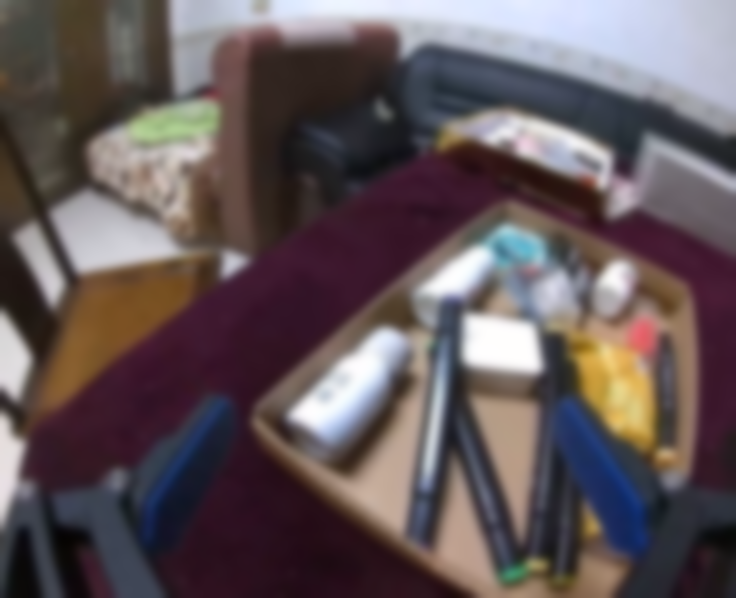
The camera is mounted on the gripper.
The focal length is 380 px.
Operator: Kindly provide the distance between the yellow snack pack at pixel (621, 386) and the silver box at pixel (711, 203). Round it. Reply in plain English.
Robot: Approximately 43 centimeters.
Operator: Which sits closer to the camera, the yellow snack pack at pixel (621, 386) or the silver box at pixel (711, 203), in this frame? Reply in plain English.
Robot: The closer one is the yellow snack pack.
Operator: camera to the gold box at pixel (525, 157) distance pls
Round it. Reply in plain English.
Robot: I'd say 40 centimeters.
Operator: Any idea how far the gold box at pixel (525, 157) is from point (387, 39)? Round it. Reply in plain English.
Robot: Close to 151 centimeters.
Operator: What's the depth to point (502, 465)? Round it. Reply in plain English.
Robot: Maybe 18 centimeters.
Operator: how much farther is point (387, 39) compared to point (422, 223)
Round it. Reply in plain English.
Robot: 112 centimeters, approximately.
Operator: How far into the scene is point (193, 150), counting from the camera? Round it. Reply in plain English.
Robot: Roughly 147 centimeters from the viewpoint.
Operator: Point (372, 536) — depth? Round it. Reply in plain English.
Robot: I'd say 15 centimeters.
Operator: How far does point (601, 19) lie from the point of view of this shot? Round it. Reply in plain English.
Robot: It's about 105 centimeters away.
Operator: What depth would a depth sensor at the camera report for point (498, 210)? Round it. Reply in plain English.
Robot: It's roughly 33 centimeters from the lens.
